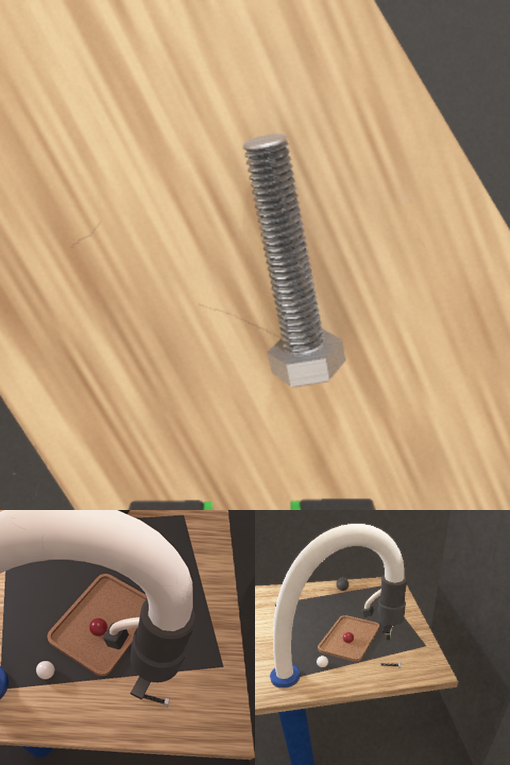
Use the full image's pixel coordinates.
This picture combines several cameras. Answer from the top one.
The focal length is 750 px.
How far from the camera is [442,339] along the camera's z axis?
22.3cm

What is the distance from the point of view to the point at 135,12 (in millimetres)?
192

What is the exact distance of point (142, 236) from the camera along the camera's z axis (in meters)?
0.214

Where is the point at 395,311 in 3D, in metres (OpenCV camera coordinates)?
(0.041, 0.016, 0.220)

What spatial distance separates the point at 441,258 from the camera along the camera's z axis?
0.214m

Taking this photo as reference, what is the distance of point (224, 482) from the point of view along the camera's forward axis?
0.243 m

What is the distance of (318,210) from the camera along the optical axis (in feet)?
0.689

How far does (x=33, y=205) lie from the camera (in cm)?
21.1

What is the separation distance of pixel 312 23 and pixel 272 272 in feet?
0.215

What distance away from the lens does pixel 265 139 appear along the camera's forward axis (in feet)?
0.635

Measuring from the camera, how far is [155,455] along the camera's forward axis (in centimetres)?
24.0

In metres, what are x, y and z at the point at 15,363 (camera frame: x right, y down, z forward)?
(-0.073, 0.033, 0.229)

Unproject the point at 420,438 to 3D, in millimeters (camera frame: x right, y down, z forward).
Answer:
(52, 57, 235)
